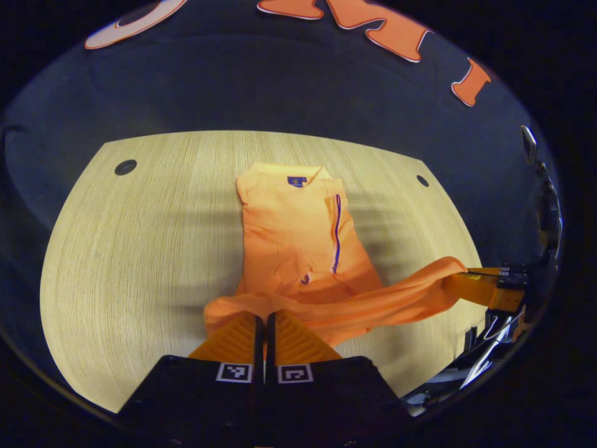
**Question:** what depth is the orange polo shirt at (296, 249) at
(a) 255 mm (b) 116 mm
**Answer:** (a) 255 mm

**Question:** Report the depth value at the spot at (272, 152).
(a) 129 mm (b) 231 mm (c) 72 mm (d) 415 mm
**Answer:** (d) 415 mm

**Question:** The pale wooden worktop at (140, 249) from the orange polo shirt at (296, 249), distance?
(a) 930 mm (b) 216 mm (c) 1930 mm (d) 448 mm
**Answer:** (b) 216 mm

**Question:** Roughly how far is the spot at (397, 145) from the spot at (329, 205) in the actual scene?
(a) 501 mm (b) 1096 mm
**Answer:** (a) 501 mm

